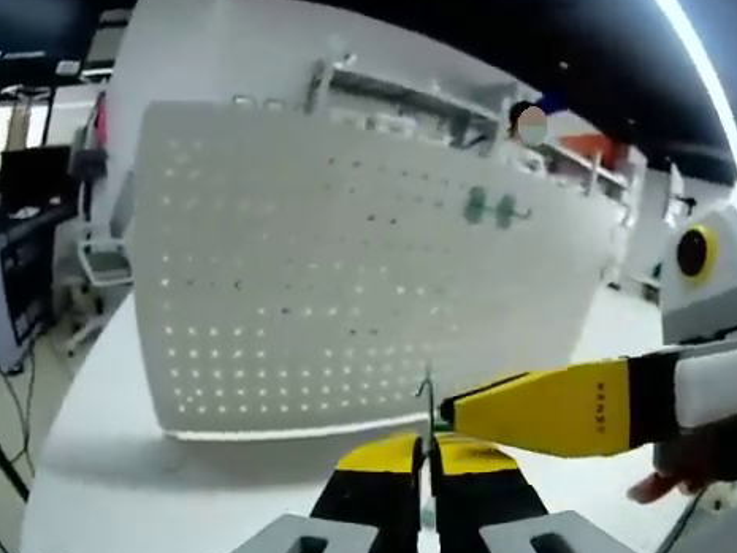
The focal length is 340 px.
1. Compute the depth of the pegboard at (320, 268) in camera coordinates. (in cm) A rough figure will do. Say it as you would aloud.
Thirty-four centimetres
2. Can you tell me which is farther away, pixel (406, 246) or pixel (306, 198)?
Pixel (406, 246)
3. What's the depth of pixel (290, 168) in this frame in cm? A rough figure will do. Say it as you would aloud.
Thirty centimetres
4. Which is further off, pixel (152, 163) or pixel (504, 371)?
Pixel (504, 371)
5. Can you see whether pixel (577, 428) or pixel (599, 70) is farther from the camera?
Pixel (599, 70)
6. Roughly how far is pixel (599, 70) from the pegboard at (320, 268) in the actual scene in cm? A rough figure will do. Say it as you would aloud.
Three hundred fifty-nine centimetres
7. Find the distance between pixel (504, 371) and pixel (577, 428). (in cm) A rough figure will do. Say it as you would aloud.
Forty-eight centimetres
